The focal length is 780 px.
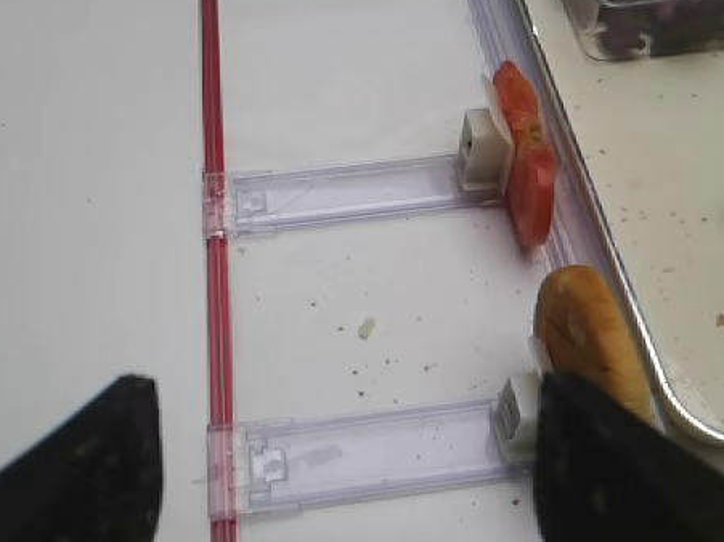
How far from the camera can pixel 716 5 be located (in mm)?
441

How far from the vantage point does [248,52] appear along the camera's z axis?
0.466 metres

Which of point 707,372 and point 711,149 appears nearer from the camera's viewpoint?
point 707,372

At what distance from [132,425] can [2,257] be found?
12.72 inches

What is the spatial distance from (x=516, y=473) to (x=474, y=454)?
18mm

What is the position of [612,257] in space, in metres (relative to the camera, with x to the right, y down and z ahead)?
(0.115, -0.006, 0.365)

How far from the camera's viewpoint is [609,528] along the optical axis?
0.309ft

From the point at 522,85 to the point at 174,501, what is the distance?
24.3cm

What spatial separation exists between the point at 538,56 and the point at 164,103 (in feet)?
0.703

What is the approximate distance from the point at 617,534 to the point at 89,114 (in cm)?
41.1

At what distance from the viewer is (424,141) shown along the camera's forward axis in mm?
427

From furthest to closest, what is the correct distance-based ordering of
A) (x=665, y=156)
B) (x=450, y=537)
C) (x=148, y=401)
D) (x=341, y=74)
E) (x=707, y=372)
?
(x=341, y=74), (x=665, y=156), (x=707, y=372), (x=450, y=537), (x=148, y=401)

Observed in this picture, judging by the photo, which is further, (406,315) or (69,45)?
(69,45)

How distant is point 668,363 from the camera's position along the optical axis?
35.4cm

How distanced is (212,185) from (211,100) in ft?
0.203

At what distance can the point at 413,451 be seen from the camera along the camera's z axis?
0.336 m

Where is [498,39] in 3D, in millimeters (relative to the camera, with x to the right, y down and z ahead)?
(81, -138, 468)

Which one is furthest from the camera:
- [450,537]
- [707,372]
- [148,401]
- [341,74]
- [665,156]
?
[341,74]

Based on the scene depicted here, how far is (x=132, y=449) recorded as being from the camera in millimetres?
105

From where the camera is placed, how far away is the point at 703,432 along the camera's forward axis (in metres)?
0.319

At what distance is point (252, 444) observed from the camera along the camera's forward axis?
338mm

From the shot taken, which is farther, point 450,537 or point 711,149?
point 711,149

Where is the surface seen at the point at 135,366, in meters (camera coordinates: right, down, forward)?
(-0.103, 0.043, 0.358)
